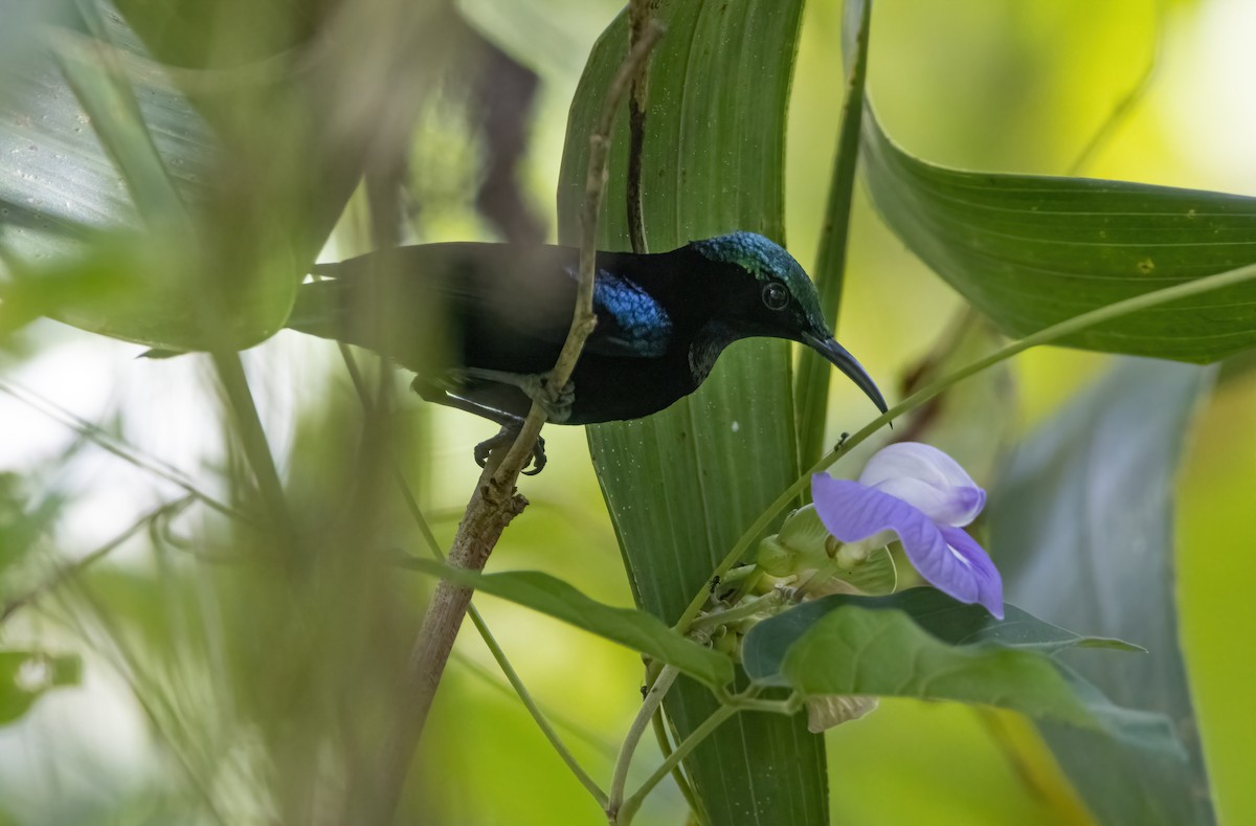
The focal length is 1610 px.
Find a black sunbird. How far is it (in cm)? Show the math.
Location: (529, 317)
Edges: (288, 322), (825, 322)
Span in the image = 825 - 288 = 537 px
True span ≈ 10.4 cm
Depth = focal length × true span / span in the image = 1610 × 10.4 / 537 = 31.2 cm
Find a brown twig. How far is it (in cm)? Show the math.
Location: (500, 470)
Edges: (381, 821), (657, 30)
Span in the image = √((657 - 381)² + (821 - 30)²) = 838 px
True span ≈ 14.7 cm
Depth = focal length × true span / span in the image = 1610 × 14.7 / 838 = 28.2 cm
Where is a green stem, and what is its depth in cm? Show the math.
Location: (472, 607)
Edges: (340, 348), (604, 807)
Span in the image = √((604 - 340)² + (807 - 348)²) = 530 px
True span ≈ 10.3 cm
Depth = focal length × true span / span in the image = 1610 × 10.3 / 530 = 31.3 cm
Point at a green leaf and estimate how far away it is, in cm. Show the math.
Location: (938, 661)
Edges: (749, 630), (1168, 724)
Span in the image = √((1168 - 749)² + (724 - 630)²) = 429 px
True span ≈ 6.7 cm
Depth = focal length × true span / span in the image = 1610 × 6.7 / 429 = 25.1 cm
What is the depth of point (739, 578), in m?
0.32
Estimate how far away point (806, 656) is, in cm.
25.6
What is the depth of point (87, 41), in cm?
25.5
